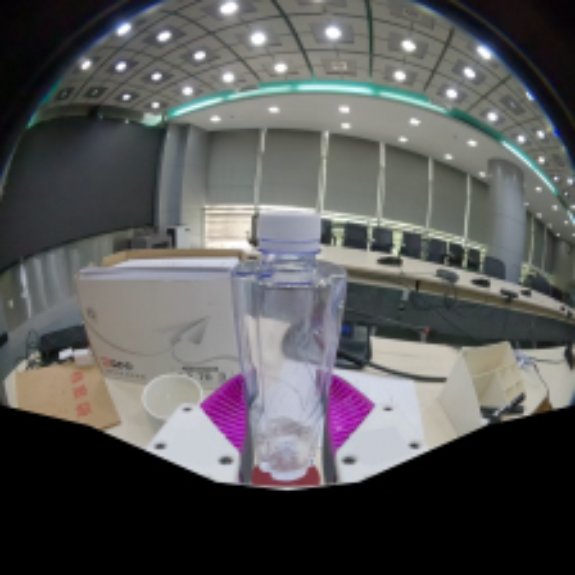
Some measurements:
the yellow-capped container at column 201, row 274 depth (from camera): no yellow-capped container visible
white box visible: yes
sensor-to-point column 455, row 165 distance: 3.74 meters
measured distance point column 152, row 401 to point column 281, row 180: 5.04 meters
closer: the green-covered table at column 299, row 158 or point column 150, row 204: not in this picture
point column 155, row 237 compared to the white table at column 411, row 411, nearer: the white table at column 411, row 411
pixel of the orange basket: orange basket not found
